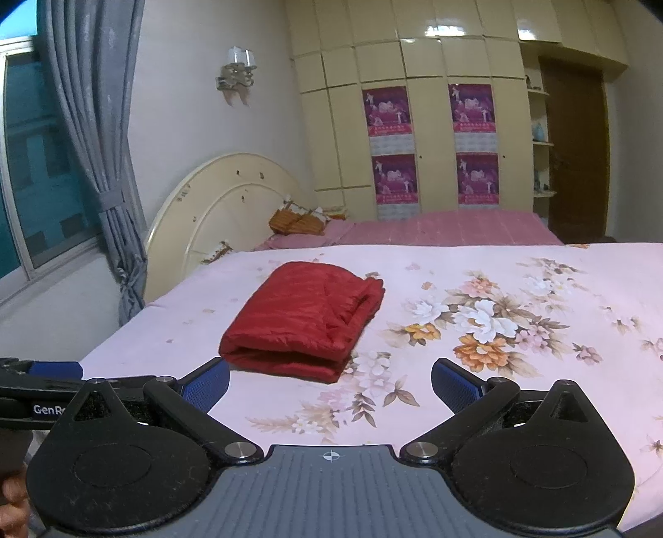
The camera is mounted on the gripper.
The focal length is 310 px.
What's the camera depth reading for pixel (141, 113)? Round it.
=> Depth: 40 inches.
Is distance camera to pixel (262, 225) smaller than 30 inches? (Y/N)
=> N
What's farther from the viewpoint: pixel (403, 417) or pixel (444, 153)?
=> Farther: pixel (444, 153)
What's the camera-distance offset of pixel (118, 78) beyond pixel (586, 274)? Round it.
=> Pixel (118, 78) sits 7 inches further back.
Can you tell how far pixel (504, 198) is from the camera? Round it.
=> It's 92 inches away.
